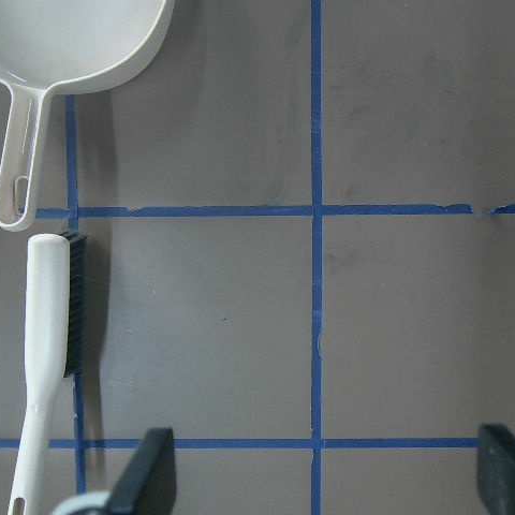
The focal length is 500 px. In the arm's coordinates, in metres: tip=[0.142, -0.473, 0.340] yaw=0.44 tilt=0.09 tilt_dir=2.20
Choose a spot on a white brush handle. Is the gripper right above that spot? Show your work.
White brush handle: at (46, 308)
Where the gripper would land: (306, 312)
Gap right in the image ≈ -0.235 m
Gap up in the image ≈ 0.015 m
Image right, in the arm's axes = (cos(yaw), sin(yaw)) = (cos(0.44), sin(0.44)) = (0.905, 0.426)
Image up, in the arm's axes = (-sin(yaw), cos(yaw)) = (-0.426, 0.905)
Move = gap right · image right + gap up · image up = -0.235 · (0.905, 0.426) + 0.015 · (-0.426, 0.905) = (-0.219, -0.087) m
Target = tip + move = (0.142, -0.473) + (-0.219, -0.087) = (-0.077, -0.560) m
Distance to move = √((-0.219)² + (-0.087)²) = 0.236 m
Lined up (within 0.02 m)? 0.236 ≥ 0.02, so no
